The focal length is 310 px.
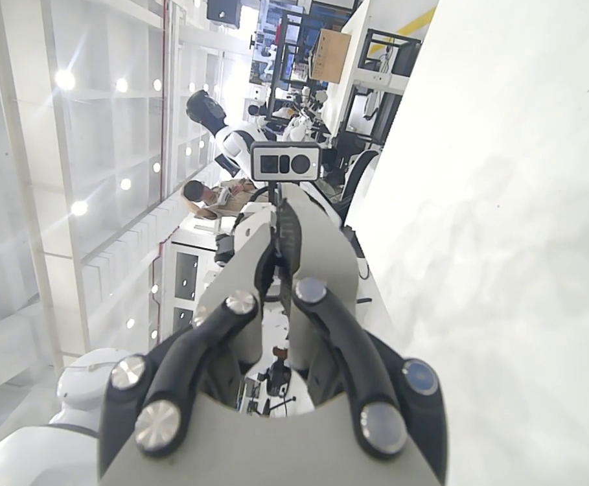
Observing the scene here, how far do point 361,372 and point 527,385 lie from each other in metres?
0.203

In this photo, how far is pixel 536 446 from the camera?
0.191 metres

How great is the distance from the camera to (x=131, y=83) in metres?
3.874

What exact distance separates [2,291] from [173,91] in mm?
3661

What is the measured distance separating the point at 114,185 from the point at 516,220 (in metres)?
4.879

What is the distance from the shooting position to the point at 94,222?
155.46 inches

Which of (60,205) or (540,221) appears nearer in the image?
(540,221)

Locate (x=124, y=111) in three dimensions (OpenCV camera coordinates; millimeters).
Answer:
(-2411, -1894, 3930)

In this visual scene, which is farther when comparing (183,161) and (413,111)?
(183,161)

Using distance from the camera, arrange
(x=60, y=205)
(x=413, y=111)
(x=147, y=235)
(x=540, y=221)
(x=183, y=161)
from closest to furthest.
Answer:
(x=540, y=221)
(x=413, y=111)
(x=60, y=205)
(x=147, y=235)
(x=183, y=161)

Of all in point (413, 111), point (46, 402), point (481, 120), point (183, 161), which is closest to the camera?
point (481, 120)

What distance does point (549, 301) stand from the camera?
0.653ft

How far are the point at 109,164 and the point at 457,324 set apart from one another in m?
4.717

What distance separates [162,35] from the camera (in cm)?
421.8

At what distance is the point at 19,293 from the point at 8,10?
112.52 inches

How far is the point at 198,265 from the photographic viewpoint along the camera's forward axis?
536.3cm

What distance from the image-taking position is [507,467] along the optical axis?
20.8 centimetres

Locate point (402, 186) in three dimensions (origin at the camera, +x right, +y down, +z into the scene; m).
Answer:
(0.166, -0.088, 0.450)

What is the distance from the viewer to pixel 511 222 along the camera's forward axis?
238 mm

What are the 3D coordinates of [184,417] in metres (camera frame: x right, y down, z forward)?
(-0.023, 0.036, 0.061)

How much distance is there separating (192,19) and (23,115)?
10.603ft

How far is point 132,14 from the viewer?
350.3cm

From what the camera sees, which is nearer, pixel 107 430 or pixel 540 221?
pixel 107 430
